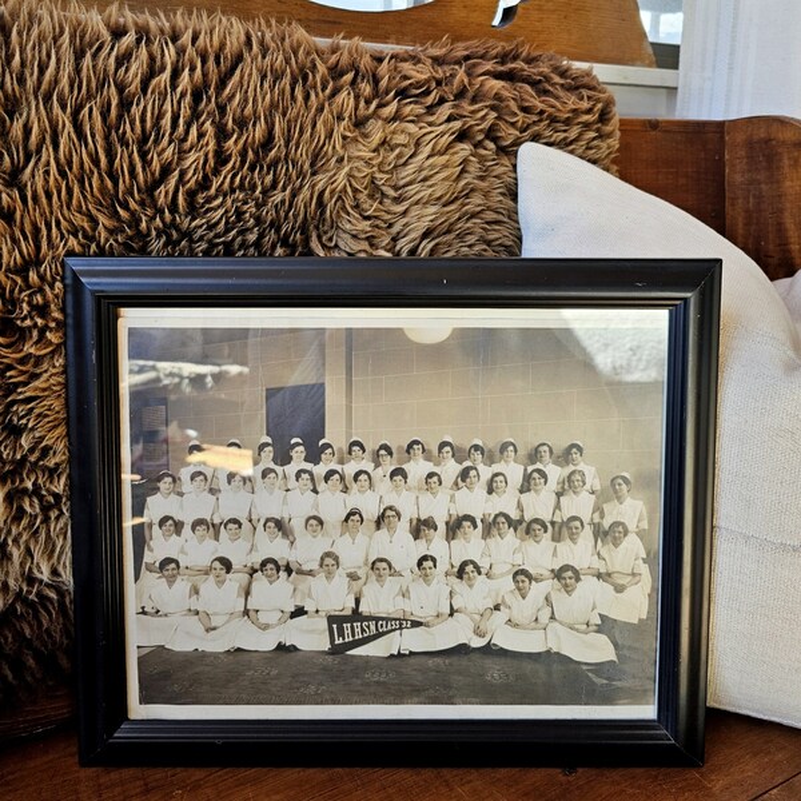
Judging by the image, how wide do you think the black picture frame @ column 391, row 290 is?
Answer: About 0.389 m
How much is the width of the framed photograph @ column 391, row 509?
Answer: About 0.391 m
